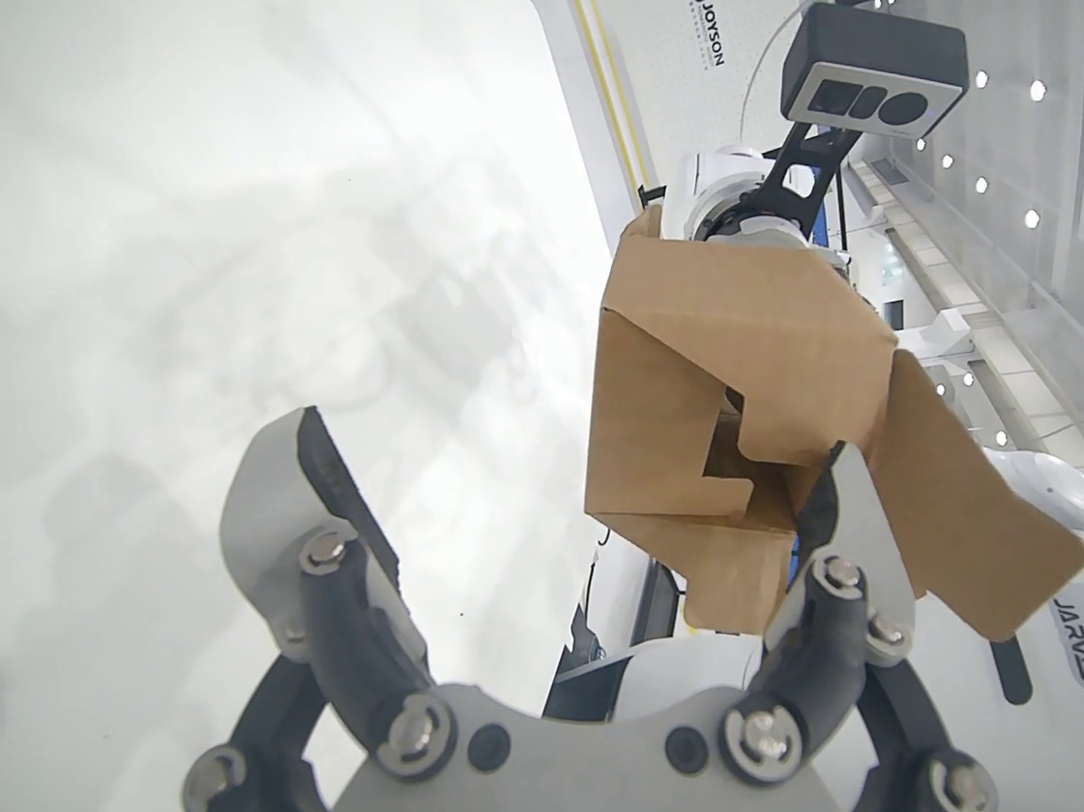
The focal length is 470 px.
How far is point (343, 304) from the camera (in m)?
0.281
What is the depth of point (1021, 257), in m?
4.386
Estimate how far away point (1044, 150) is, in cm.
376.2
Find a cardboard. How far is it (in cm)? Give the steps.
Position in the image: (707, 487)
Opposite edges: (669, 566), (905, 352)
Apparent size = √((905 - 669)² + (566 - 352)²) = 319 px
Real size ≈ 10.2 cm
Distance = focal length · real size / apparent size = 470 · 10.2 / 319 = 15.0 cm
